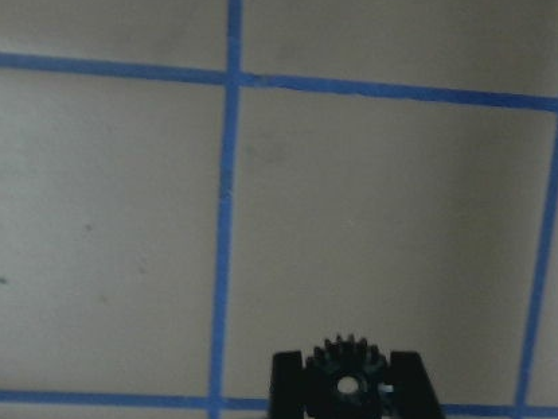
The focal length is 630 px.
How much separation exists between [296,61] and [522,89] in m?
0.16

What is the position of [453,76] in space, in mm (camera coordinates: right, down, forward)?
(123, -93, 430)

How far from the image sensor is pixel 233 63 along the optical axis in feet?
1.38

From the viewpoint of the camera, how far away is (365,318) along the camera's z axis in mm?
473

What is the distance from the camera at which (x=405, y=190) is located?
0.45 m

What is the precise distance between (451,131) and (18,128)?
11.76 inches

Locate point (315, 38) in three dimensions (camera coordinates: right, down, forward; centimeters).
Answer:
(2.5, -11.6, 41.9)

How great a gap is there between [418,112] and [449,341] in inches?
7.01

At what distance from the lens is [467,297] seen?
18.64 inches

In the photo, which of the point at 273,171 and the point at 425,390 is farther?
the point at 273,171

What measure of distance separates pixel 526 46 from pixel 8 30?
0.35m

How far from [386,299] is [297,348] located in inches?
2.98

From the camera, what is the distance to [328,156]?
440 millimetres

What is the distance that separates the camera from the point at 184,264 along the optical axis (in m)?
0.46

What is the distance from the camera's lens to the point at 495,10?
0.42m

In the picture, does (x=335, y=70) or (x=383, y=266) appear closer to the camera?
(x=335, y=70)

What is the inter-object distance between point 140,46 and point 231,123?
0.08m

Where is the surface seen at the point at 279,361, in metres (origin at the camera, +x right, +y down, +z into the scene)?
(0.000, 0.035, 0.149)

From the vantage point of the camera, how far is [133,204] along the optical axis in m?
0.44

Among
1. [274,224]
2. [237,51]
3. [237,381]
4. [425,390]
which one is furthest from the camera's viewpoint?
[237,381]

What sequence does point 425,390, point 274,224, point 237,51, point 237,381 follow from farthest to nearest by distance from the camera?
1. point 237,381
2. point 274,224
3. point 237,51
4. point 425,390

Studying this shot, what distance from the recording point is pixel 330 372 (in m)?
0.15
